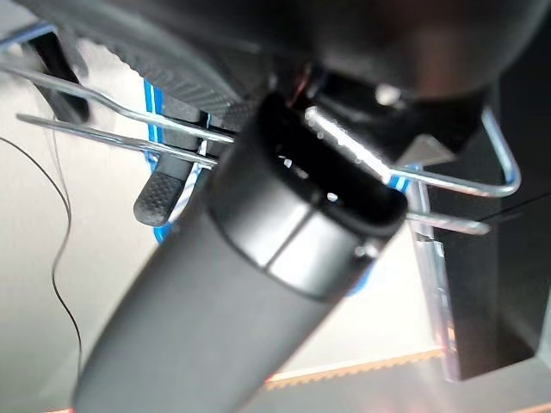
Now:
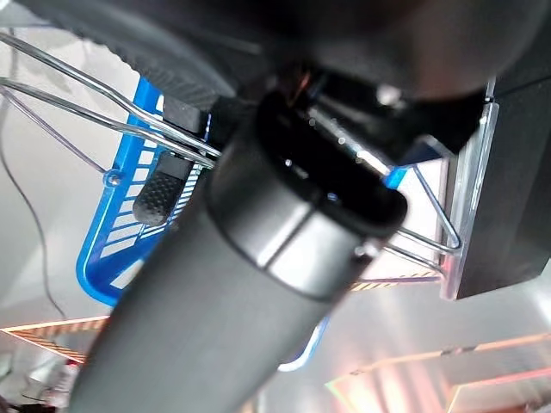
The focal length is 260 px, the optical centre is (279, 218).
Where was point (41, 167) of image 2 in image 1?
[87, 278]
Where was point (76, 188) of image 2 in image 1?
[112, 290]
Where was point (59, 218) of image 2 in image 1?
[98, 311]
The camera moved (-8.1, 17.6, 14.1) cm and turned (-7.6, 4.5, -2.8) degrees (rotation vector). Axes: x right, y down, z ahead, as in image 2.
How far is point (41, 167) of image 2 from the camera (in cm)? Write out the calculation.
Same point in image 1: (87, 278)
Lens distortion: small
Corrected for the turn = (87, 278) rotated by (7.6, -4.5, 2.8) degrees = (56, 235)
Disparity in y = 235 - 167 = 68 px
Pixels from centre = 235 - 218 = 17 px
Depth = (focal length × move down - pixels from centre × move ahead) / disparity = (260 × 17.6 - 17 × 14.1) / 68 = (4576 - 239.7) / 68 = 4336.3 / 68 = 63.8 cm
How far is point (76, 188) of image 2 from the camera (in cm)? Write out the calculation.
Same point in image 1: (112, 290)
Lens distortion: small
Corrected for the turn = (112, 290) rotated by (7.6, -4.5, 2.8) degrees = (84, 248)
Disparity in y = 248 - 188 = 60 px
Pixels from centre = 248 - 218 = 30 px
Depth = (focal length × move down - pixels from centre × move ahead) / disparity = (260 × 17.6 - 30 × 14.1) / 60 = (4576 - 423) / 60 = 4153 / 60 = 69.2 cm
